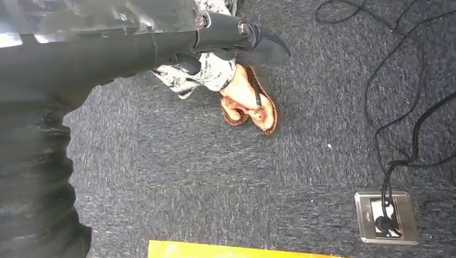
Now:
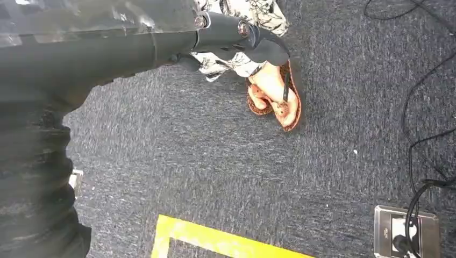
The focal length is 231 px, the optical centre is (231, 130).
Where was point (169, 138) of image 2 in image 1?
[149, 160]
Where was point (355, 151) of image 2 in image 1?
[329, 145]
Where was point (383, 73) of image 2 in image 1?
[341, 71]
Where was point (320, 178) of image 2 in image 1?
[302, 175]
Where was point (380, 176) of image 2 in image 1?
[355, 165]
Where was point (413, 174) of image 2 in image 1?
[382, 158]
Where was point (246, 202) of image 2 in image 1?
[235, 211]
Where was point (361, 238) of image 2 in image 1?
[347, 226]
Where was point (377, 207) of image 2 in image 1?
[357, 194]
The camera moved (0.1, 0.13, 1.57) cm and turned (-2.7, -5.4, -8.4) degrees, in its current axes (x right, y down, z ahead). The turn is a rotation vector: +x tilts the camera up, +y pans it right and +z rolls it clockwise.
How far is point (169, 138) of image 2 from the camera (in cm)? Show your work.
In image 1: (149, 160)
Lens distortion: small
Corrected for the turn = (149, 160) rotated by (2.7, 5.4, 8.4) degrees = (170, 138)
Parallax in x = 170 - 169 = 1 px, too small to triangulate
Depth by eye ≈ 82.6 cm
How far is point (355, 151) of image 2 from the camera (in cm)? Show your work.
In image 1: (329, 145)
Lens distortion: small
Corrected for the turn = (329, 145) rotated by (2.7, 5.4, 8.4) degrees = (353, 151)
Parallax in x = 353 - 355 = -2 px, too small to triangulate
Depth by eye ≈ 58.2 cm
